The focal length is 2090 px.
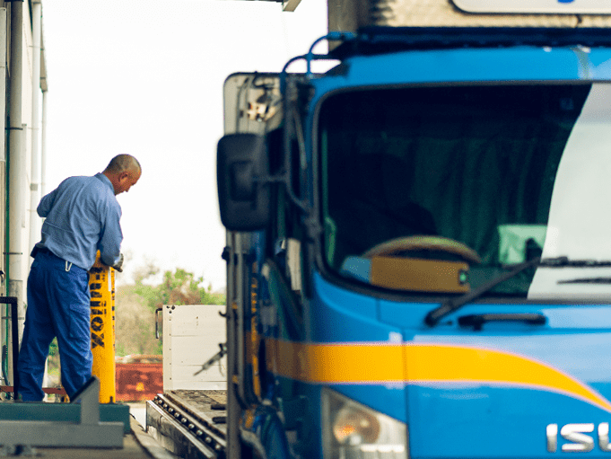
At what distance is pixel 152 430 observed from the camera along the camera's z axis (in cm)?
1929

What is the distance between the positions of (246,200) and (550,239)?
1123 mm

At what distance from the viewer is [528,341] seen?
7273mm

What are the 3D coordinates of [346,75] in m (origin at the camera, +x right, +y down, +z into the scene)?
(0.16, -0.59, 7.94)

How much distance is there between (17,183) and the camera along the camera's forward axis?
31.5m

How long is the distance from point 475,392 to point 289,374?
1.01 m

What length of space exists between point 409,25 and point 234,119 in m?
1.87

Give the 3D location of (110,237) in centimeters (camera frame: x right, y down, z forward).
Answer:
(-138, 6, 1481)

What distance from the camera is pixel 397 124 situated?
7.90 meters

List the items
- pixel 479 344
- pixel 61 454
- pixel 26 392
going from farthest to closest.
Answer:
pixel 26 392
pixel 61 454
pixel 479 344

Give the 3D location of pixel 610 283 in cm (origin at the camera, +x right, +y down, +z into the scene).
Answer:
(109, 19, 747)

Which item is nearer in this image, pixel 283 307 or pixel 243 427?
pixel 283 307

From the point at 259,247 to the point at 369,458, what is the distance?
2.51 m

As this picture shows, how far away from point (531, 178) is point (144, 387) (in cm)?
3705

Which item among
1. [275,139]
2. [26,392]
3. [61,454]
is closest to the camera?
[275,139]

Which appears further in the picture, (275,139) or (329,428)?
(275,139)

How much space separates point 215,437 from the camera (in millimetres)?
12617

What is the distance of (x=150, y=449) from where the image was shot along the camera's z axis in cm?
1235

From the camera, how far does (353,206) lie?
7798 mm

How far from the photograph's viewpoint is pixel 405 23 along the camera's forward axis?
8165mm

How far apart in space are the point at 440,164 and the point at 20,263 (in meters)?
24.8

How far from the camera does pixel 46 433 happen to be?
11.8m

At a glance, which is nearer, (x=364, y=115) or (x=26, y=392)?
(x=364, y=115)
